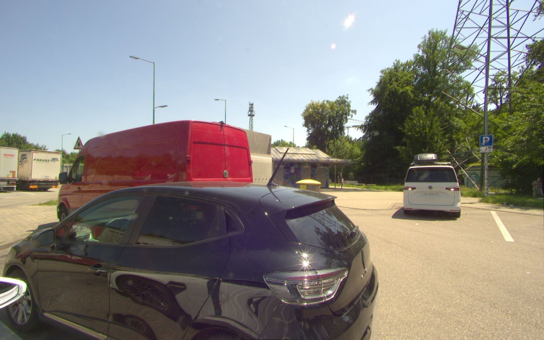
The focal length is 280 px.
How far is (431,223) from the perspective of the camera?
9.05 meters

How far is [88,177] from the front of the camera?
715 centimetres

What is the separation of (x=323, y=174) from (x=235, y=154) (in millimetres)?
25505

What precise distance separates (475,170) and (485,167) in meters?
1.96

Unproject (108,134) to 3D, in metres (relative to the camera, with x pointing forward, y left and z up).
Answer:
(6.83, 4.03, 0.95)

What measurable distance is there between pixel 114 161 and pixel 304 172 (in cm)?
2462

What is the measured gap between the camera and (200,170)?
5.07 m

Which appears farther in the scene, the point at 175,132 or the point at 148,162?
the point at 148,162

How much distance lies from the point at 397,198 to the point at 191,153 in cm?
1668

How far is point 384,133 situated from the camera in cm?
5048

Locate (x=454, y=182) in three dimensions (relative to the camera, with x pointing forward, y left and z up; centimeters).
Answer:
(968, -634, -22)

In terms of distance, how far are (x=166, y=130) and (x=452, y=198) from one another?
31.1 feet

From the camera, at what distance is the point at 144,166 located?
562 cm

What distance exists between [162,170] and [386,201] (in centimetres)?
1442

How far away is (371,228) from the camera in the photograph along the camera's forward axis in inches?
324

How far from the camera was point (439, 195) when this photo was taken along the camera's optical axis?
986 centimetres

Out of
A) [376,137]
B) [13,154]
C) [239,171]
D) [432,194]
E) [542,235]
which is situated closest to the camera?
[239,171]

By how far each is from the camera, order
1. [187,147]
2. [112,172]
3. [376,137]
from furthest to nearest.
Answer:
[376,137] > [112,172] > [187,147]

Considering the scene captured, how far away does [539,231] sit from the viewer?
7670 mm

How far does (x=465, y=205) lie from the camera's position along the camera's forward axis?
14.5m

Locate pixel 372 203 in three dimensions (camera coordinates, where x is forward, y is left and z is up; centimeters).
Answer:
(1551, -559, -153)

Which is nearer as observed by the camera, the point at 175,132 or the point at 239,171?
the point at 175,132

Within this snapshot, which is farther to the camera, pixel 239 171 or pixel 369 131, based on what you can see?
pixel 369 131
